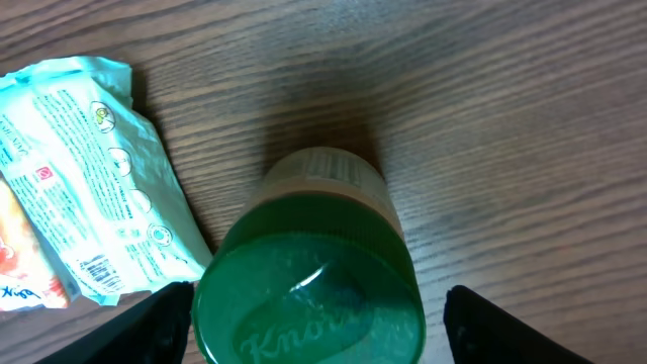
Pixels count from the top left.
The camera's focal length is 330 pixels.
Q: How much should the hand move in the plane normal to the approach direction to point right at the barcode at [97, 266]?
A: Shift 11.3 centimetres to the left and 3.7 centimetres down.
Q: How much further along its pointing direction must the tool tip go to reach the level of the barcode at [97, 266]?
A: That'd be 5.9 centimetres.
